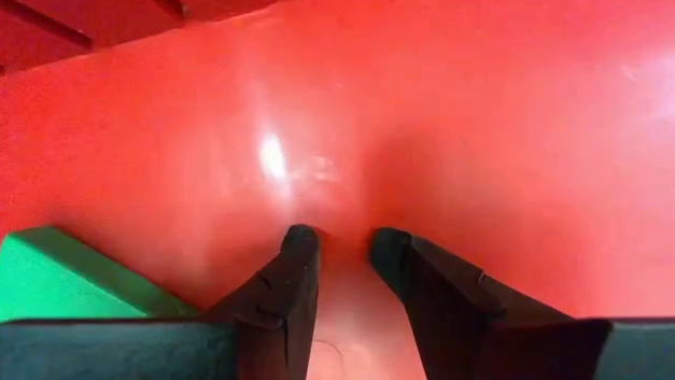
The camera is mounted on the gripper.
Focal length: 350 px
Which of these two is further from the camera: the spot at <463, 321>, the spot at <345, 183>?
spot at <345, 183>

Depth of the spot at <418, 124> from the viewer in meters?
0.104

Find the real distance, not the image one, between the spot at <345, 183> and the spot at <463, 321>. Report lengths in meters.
0.053

